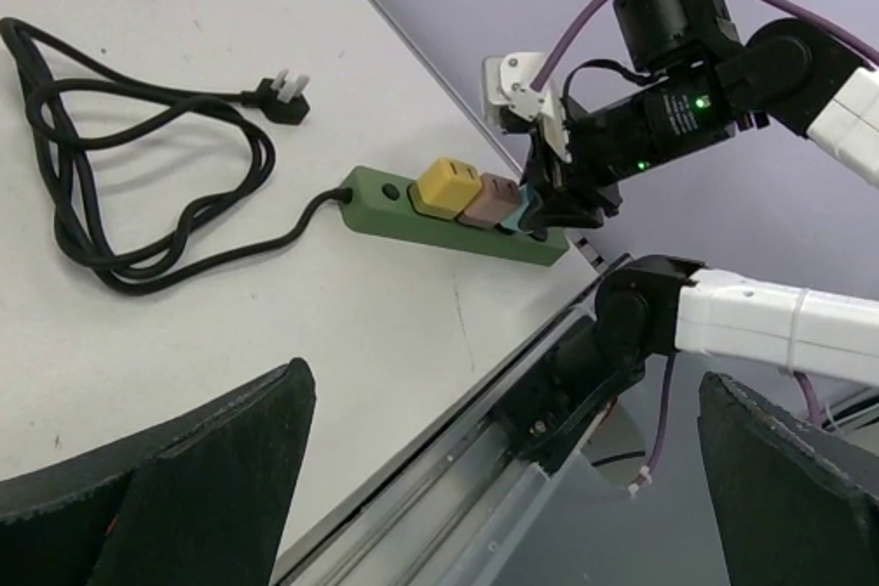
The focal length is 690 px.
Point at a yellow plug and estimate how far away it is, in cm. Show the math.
Position in the image: (450, 183)
Edge pixels: (421, 214), (469, 165)
Span in the image = sqrt((469 - 421)^2 + (214 - 165)^2) = 69 px
Actual span: about 5.5 cm
Depth = focal length * actual span / span in the image = 690 * 5.5 / 69 = 55.0 cm
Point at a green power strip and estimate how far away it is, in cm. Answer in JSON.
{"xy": [381, 210], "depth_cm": 53.0}
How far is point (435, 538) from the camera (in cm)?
42.5
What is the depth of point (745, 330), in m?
0.473
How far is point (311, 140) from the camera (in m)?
0.567
